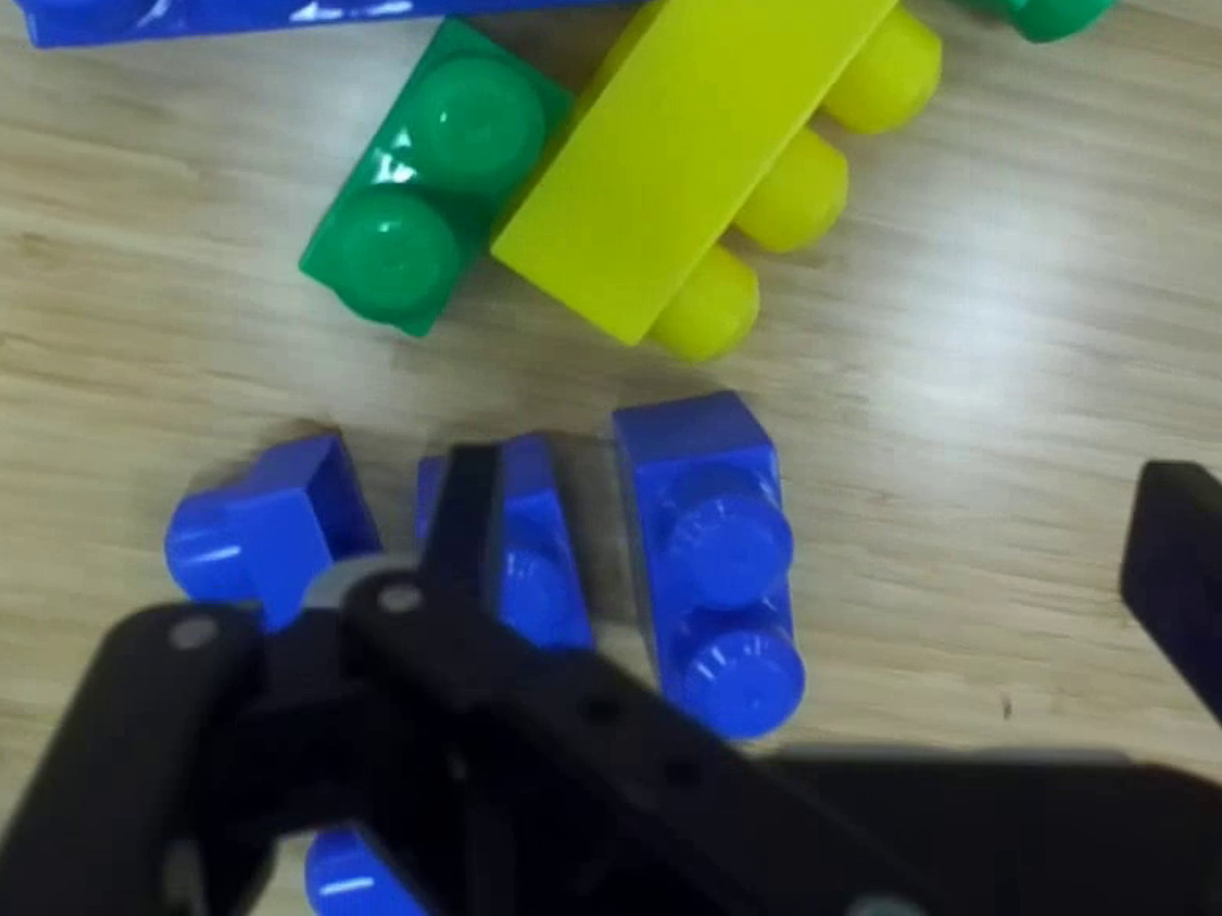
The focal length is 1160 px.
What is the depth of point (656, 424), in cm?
26.6
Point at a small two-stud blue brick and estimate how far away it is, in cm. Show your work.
Location: (713, 555)
Opposite edges: (638, 580), (793, 557)
Apparent size = sqrt((793 - 638)**2 + (580 - 557)**2) = 157 px
Actual size ~ 3.4 cm
Distance = focal length * actual size / apparent size = 1160 * 3.4 / 157 = 25.1 cm
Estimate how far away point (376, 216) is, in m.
0.227
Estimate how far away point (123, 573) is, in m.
0.279
